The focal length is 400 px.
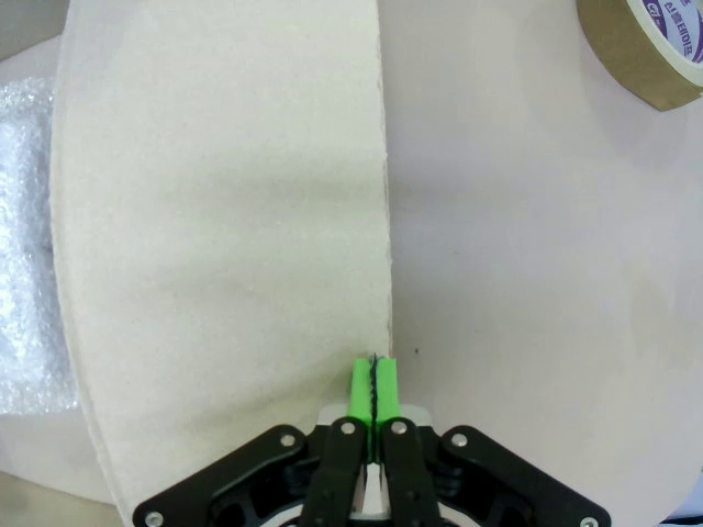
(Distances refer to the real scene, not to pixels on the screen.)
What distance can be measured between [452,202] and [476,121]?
4.9 cm

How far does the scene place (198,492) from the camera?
0.08 m

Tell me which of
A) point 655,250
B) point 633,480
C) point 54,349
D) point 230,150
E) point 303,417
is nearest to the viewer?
point 230,150

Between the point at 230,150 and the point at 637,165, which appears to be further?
the point at 637,165

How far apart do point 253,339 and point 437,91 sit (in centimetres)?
16.1

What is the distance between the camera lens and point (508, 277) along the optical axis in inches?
8.40

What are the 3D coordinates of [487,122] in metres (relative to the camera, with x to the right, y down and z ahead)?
(0.076, -0.085, 0.201)

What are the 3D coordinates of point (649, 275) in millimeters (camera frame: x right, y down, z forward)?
(208, 1, 218)

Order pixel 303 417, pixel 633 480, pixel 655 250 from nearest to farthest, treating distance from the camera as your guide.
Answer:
pixel 303 417 < pixel 655 250 < pixel 633 480

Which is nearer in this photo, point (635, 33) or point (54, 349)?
point (635, 33)

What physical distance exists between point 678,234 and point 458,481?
258mm

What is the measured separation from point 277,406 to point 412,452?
0.231 ft

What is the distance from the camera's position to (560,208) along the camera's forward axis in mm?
209

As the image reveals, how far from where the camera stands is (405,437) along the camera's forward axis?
0.323 feet

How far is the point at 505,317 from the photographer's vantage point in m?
0.22

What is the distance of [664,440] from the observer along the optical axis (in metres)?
0.24

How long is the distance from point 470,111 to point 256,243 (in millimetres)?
143

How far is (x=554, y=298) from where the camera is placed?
0.710 feet

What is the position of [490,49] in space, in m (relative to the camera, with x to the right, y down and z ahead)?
(0.081, -0.132, 0.195)

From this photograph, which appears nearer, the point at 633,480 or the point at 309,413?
the point at 309,413

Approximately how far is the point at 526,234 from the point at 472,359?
79 mm

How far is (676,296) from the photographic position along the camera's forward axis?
0.727 ft

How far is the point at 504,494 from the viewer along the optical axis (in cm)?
7.9
